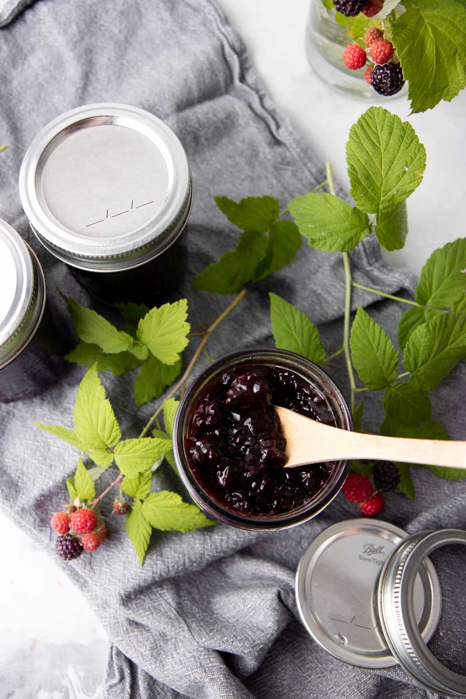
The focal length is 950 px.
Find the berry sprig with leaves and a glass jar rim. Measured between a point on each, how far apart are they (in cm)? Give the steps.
Berry sprig with leaves: pixel (109, 434), depth ≈ 44.1 cm
Glass jar rim: pixel (305, 373), depth ≈ 43.2 cm
Offset in the image plane ≈ 9.5 cm
Depth offset = 44.1 - 43.2 = 0.9 cm
Straight-line distance = √(offset in the image plane² + depth offset²) = √(9.5² + 0.9²) = 9.5 cm
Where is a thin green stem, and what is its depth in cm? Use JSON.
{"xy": [346, 328], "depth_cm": 49.5}
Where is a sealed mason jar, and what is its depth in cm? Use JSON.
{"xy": [110, 199], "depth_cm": 43.1}
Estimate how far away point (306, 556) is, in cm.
48.0
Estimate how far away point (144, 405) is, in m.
0.496
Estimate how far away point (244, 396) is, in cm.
41.1
